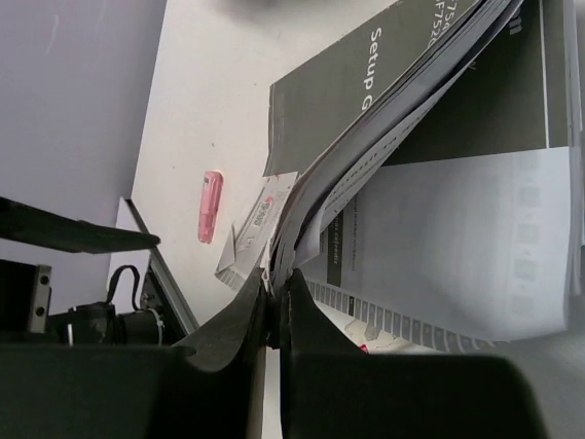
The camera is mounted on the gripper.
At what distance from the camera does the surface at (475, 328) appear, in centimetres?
18.5 cm
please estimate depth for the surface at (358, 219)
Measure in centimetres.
24.7 cm
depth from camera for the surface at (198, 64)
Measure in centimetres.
51.4 cm
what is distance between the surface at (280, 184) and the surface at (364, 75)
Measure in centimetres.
10.3 cm
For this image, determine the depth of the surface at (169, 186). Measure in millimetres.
589 mm
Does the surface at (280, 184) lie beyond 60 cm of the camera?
No
